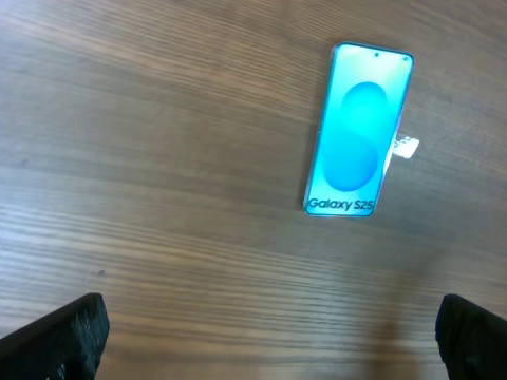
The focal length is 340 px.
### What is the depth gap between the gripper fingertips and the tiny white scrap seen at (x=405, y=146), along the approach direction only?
about 8.9 inches

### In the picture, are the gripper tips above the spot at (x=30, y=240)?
no

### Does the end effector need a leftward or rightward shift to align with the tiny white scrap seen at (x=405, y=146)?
right

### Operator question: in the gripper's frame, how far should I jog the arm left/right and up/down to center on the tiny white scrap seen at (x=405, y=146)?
4.6 inches to the right; 1.1 inches down

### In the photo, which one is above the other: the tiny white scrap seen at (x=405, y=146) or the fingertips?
the tiny white scrap seen at (x=405, y=146)

